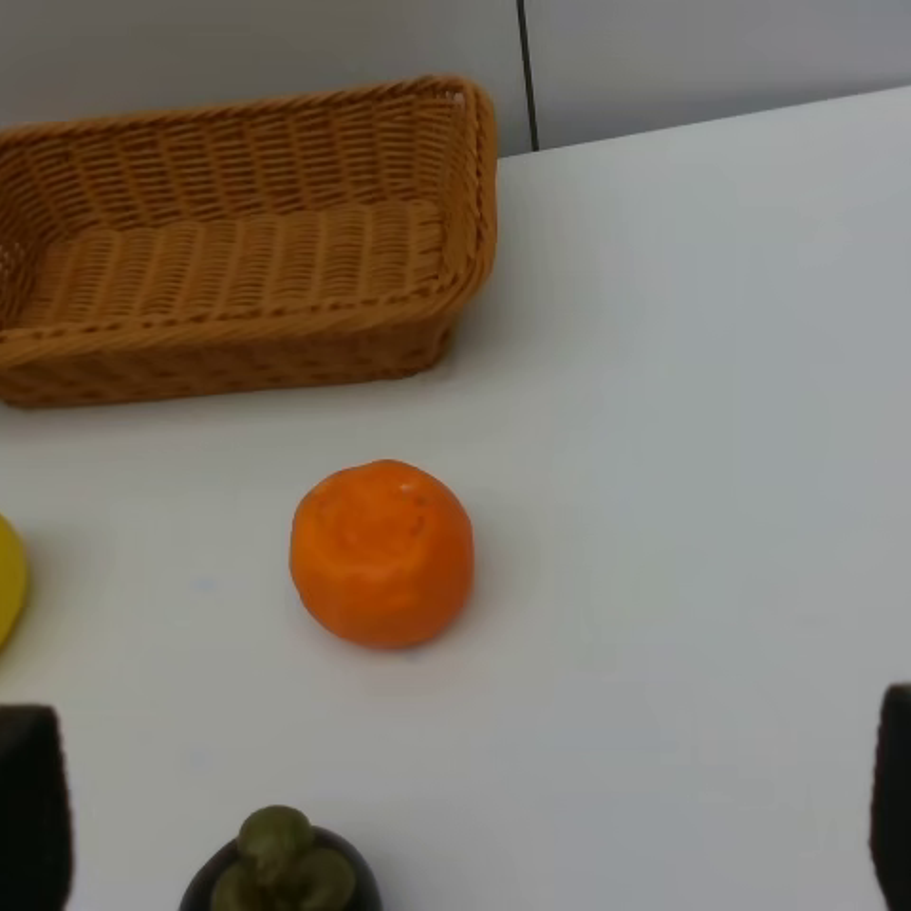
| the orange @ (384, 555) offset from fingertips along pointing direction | 0.273 m |
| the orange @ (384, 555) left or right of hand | left |
